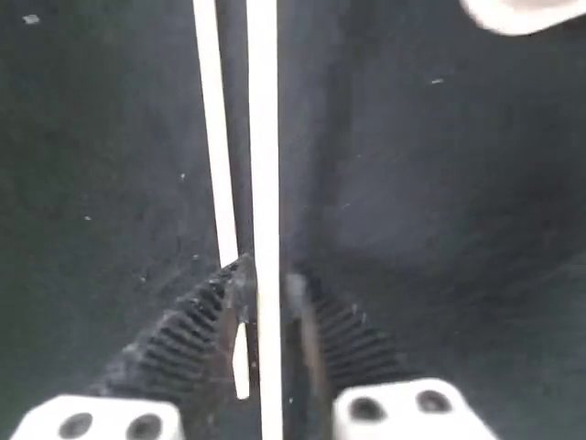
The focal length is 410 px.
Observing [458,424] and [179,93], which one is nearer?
[458,424]

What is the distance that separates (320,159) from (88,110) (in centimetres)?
7.4

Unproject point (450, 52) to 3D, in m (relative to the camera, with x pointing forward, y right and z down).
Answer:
(0.130, 0.051, -0.050)

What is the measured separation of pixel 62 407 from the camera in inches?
2.94

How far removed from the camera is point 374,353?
0.296 feet

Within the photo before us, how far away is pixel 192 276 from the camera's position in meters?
0.142

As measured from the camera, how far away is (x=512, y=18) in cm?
12.5

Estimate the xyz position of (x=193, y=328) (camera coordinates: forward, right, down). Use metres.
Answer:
(0.098, -0.022, 0.027)

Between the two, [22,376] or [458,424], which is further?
[22,376]

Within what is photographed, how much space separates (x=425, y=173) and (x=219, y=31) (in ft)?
0.259

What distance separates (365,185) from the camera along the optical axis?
138 mm

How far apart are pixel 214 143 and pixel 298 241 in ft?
0.139

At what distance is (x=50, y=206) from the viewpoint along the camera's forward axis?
0.136 meters

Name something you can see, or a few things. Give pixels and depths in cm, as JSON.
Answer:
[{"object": "basket", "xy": [521, 14], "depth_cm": 12.3}]

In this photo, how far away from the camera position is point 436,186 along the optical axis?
0.457 feet

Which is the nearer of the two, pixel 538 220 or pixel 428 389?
pixel 428 389

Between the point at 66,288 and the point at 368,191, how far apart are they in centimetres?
10.7

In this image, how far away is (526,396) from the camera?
159 millimetres
